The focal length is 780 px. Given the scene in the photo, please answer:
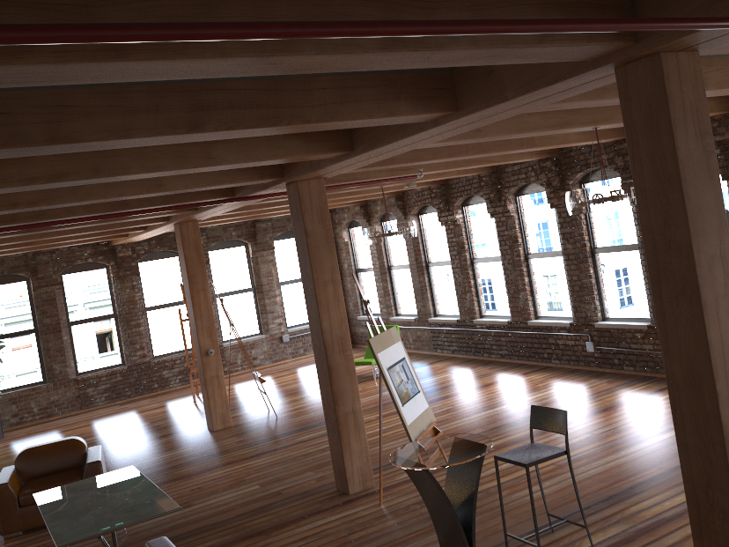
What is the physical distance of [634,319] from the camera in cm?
1060

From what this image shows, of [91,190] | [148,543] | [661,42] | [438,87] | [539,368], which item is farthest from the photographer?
[539,368]

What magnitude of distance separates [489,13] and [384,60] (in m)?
0.50

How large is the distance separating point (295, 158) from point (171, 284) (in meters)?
11.0

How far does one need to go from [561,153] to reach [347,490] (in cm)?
583

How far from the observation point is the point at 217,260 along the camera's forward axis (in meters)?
16.8

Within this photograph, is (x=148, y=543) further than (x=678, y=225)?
Yes

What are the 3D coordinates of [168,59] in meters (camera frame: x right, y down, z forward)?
(-0.64, -0.70, 2.54)

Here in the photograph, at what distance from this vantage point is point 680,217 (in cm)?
369

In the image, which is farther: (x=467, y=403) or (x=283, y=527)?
(x=467, y=403)

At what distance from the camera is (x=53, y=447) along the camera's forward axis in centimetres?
891

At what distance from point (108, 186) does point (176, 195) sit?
175cm

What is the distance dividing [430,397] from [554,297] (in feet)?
8.25

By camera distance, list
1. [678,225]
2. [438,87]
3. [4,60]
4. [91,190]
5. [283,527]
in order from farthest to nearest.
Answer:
[283,527], [91,190], [438,87], [678,225], [4,60]

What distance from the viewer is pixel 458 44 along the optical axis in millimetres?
3073

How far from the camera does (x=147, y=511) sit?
252 inches

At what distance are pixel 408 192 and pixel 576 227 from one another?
14.3ft

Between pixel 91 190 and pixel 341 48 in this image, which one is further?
pixel 91 190

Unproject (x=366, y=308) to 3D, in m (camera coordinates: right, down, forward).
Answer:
(0.02, 0.31, 7.04)

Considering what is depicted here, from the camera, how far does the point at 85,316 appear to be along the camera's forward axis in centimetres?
1556

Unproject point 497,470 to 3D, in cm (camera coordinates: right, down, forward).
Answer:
(96, 143, 572)

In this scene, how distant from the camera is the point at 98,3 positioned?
95.7 inches

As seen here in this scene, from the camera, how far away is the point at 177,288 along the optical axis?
16.4 m
